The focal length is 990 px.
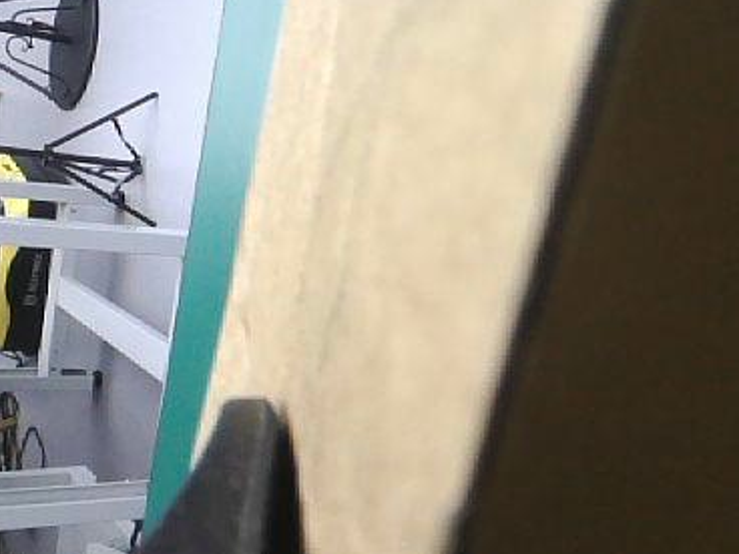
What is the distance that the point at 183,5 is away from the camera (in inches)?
88.31

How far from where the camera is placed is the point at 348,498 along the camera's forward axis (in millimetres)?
84

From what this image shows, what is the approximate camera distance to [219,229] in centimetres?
43.6

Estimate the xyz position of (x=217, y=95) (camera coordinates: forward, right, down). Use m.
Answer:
(0.439, -0.068, -0.082)

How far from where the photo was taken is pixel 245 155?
42.0cm

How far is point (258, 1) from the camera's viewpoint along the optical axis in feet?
1.356

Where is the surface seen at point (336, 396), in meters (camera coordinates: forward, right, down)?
(0.091, -0.003, 0.011)

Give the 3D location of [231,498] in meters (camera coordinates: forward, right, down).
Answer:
(0.092, -0.013, 0.020)

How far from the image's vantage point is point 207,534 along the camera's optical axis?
86 mm

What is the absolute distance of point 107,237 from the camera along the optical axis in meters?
1.733

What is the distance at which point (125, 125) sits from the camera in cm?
248.9

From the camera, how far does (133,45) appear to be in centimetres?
245.0
